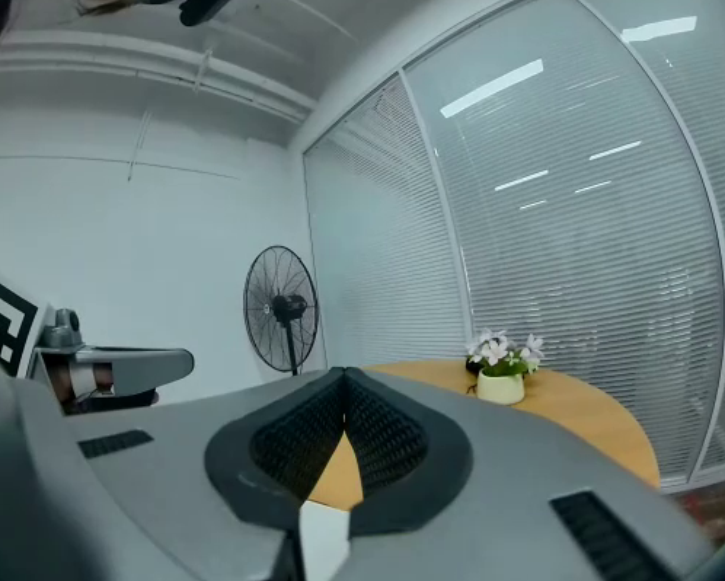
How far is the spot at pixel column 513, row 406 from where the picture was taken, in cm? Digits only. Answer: 47.7
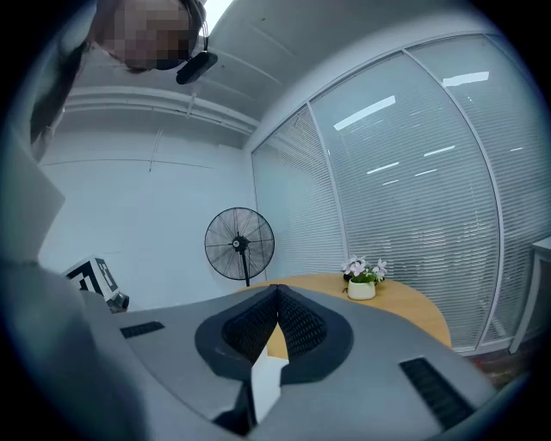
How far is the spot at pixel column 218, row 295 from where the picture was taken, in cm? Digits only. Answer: 133.4
